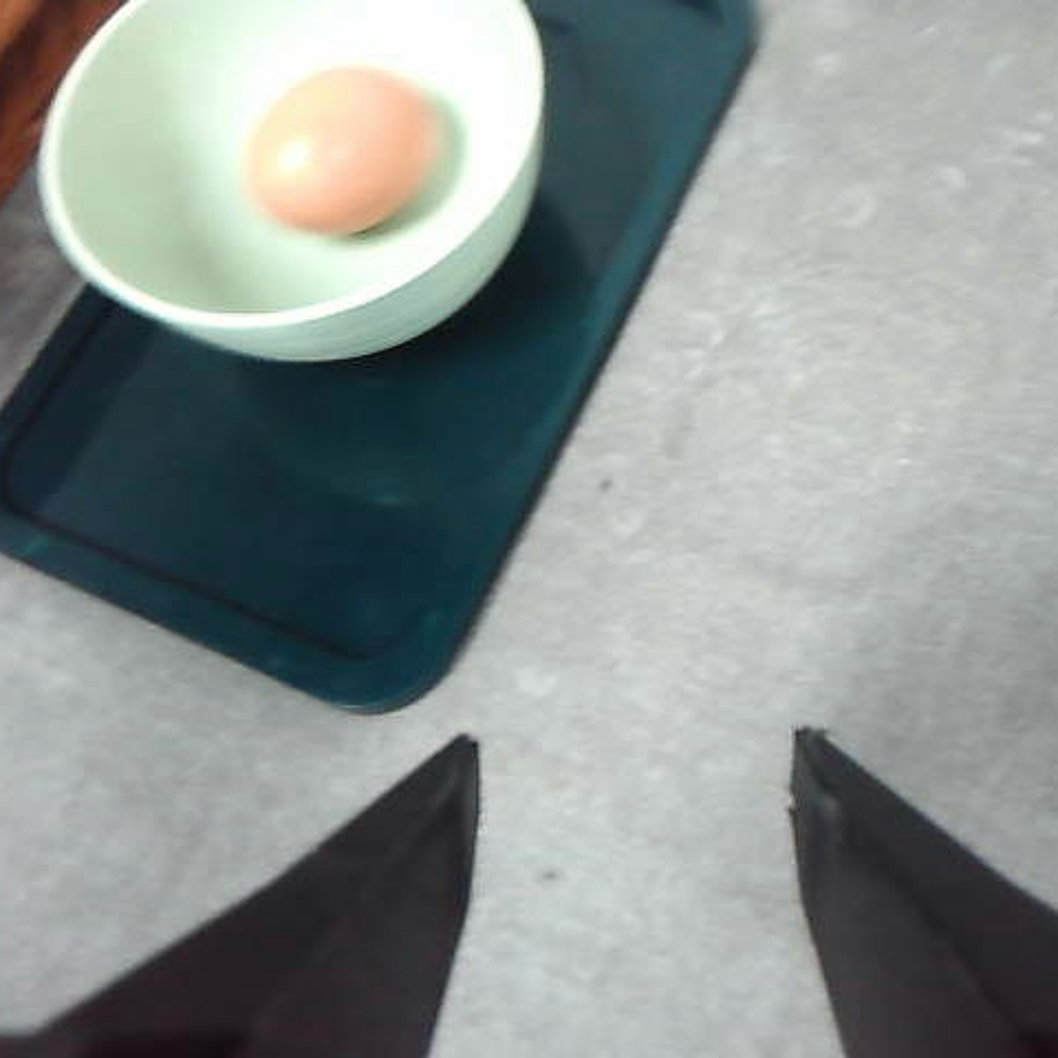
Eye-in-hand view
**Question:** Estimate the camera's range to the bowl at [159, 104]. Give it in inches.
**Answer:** 11.0

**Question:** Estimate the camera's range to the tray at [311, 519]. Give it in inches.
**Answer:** 11.3

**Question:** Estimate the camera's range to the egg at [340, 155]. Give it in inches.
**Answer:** 11.0

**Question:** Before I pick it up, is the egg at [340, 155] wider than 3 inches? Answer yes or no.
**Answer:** No

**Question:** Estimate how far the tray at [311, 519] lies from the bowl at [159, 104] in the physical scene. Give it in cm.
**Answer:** 12.3

